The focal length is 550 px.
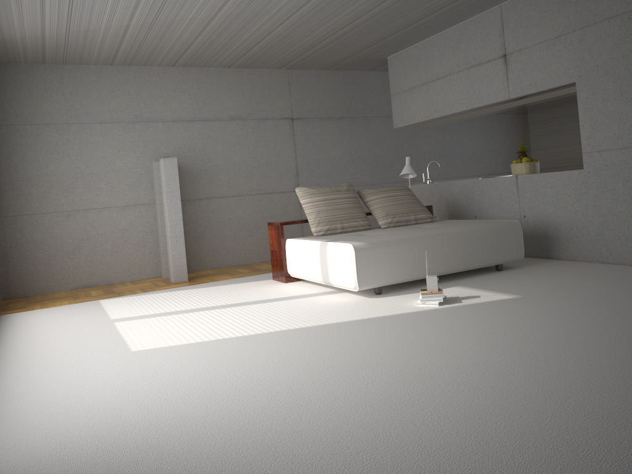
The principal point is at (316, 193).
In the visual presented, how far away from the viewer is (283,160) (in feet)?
29.8

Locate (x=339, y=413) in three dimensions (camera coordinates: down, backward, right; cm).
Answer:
(101, -249, 11)

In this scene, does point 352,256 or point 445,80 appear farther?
point 445,80

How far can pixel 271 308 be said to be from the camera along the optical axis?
499 centimetres

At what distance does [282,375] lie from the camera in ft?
10.2

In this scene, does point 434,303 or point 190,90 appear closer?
point 434,303

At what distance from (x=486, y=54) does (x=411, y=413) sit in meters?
5.67

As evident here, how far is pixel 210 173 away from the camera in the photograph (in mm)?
8508

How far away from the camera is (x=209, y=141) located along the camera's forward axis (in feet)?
28.0

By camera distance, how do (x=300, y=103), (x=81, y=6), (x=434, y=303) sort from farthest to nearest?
(x=300, y=103) > (x=81, y=6) > (x=434, y=303)

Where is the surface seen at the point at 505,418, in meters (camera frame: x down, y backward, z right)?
(0.94, -2.28, 0.79)

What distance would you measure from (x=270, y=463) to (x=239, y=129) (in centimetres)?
705

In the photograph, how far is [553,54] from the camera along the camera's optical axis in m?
6.13

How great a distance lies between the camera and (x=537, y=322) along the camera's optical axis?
371cm

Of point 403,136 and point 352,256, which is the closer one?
point 352,256

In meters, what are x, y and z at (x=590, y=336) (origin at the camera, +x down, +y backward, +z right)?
(0.86, -3.31, 1.67)

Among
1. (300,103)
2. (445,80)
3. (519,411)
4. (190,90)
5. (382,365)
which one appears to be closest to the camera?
(519,411)

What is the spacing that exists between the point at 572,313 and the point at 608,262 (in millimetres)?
2264

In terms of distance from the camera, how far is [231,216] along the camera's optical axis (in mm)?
8623

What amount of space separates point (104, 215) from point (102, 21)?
2.89 m

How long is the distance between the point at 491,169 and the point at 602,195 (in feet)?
17.8

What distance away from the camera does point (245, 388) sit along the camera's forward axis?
294cm

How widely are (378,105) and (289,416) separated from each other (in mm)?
7977
